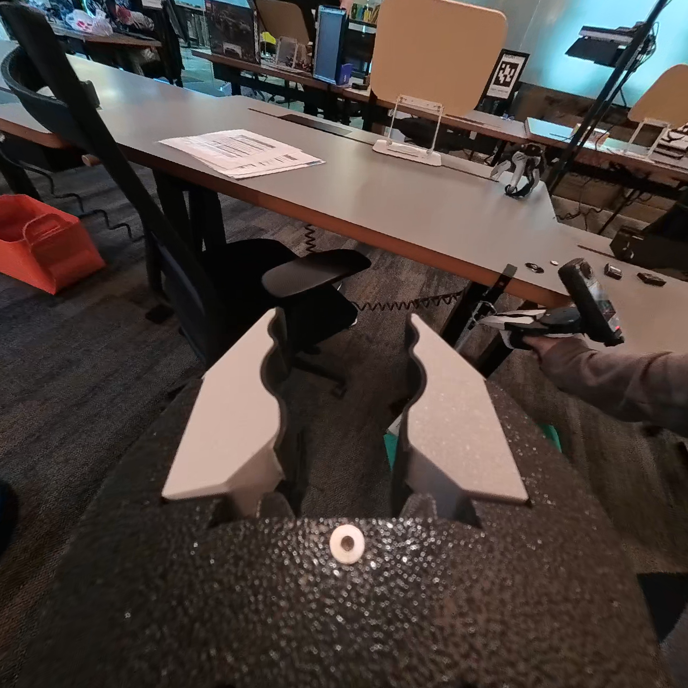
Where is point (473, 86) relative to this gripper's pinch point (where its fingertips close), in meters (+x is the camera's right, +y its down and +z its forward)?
(0.384, -0.751, 0.705)

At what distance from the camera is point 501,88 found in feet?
8.288

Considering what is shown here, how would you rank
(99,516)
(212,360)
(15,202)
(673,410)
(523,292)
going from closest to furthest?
(99,516) < (673,410) < (523,292) < (212,360) < (15,202)

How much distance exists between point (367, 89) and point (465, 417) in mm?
2722

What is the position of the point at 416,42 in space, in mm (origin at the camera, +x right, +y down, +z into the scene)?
(201, -838, 801)

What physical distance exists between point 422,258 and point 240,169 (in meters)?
0.447

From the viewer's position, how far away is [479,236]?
23.53 inches

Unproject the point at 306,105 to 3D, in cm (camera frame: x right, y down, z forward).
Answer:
(-31.3, -197.3, 239.1)

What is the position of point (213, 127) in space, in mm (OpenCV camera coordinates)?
(-372, -618, 824)

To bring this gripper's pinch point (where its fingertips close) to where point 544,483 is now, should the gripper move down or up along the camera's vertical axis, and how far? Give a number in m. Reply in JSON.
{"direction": "down", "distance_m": 0.046}

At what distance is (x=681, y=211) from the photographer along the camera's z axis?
1.086 meters

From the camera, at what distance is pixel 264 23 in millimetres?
2020

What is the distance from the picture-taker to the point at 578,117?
3.283m

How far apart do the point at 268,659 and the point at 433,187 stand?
35.24 inches

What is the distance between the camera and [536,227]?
682 millimetres

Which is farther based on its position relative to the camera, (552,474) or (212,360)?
(212,360)

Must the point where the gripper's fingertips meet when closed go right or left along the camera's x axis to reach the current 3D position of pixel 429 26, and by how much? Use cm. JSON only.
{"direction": "right", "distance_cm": 22.8}

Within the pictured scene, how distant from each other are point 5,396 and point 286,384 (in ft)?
3.175

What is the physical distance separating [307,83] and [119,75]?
48.70 inches

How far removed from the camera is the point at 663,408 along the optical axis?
0.354m

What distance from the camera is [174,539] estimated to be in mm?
54

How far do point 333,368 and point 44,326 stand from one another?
1.245 meters

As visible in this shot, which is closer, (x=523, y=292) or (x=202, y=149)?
(x=523, y=292)

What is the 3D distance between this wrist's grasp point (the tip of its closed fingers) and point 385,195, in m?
0.620

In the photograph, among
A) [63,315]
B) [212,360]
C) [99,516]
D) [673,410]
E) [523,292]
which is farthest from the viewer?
[63,315]

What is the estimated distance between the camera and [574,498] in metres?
0.060

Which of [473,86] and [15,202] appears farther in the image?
[15,202]
